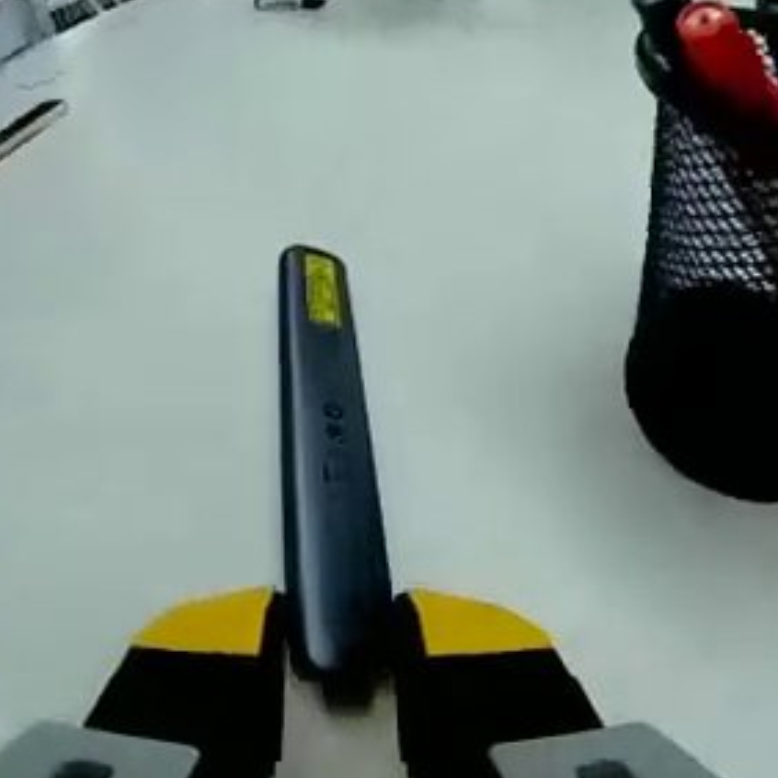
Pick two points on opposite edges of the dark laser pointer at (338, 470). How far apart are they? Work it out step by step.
Actual size: about 2.3 cm
Endpoints: (283, 475), (373, 467)
Size in pixels = sqrt((373 - 283)^2 + (475 - 467)^2) = 90 px
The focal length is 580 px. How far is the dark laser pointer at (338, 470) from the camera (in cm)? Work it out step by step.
Depth = focal length * actual size / size in pixels = 580 * 2.3 / 90 = 14.8 cm
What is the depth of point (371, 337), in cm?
19.7
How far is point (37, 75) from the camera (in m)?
0.89
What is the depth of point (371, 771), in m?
0.10
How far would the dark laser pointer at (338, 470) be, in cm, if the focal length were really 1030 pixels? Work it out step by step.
Depth = focal length * actual size / size in pixels = 1030 * 2.3 / 90 = 26.3 cm
